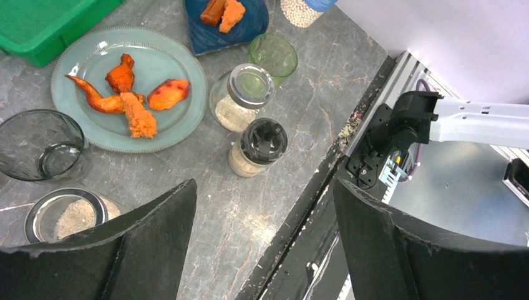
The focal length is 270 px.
**Question:** How far laterally do the gripper fingers have to travel to be aligned with the black-capped jar at pixel (259, 147)? Answer in mm. Count right as positive.
**Answer:** -10

**Question:** Along the approach direction, how far must the gripper still advance to reach the black-capped jar at pixel (259, 147)? Answer in mm.
**Answer:** 153

**Question:** Relative to my gripper, is the small green cup at pixel (275, 56) on the left or the right?
**Answer:** right

**Question:** Tool tip moves 700 millimetres along its heading. Still short of the small green cup at pixel (275, 56) afterwards?
**Answer:** No

